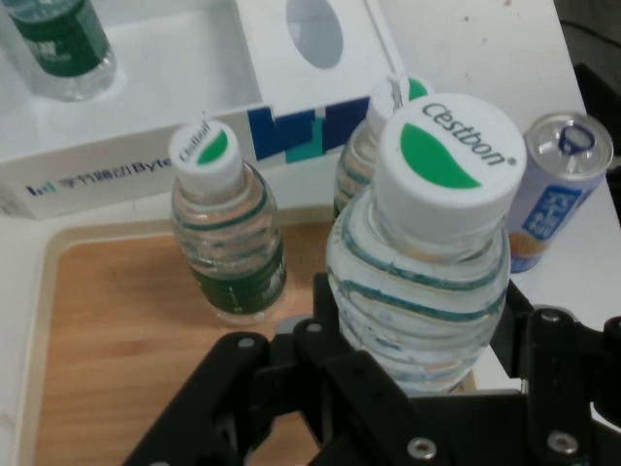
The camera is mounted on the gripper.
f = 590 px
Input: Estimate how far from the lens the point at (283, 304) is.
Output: about 448 mm
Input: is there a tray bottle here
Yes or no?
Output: yes
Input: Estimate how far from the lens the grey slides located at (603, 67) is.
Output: I can't tell, because I don't see any grey slides.
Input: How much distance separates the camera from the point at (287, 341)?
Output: about 150 mm
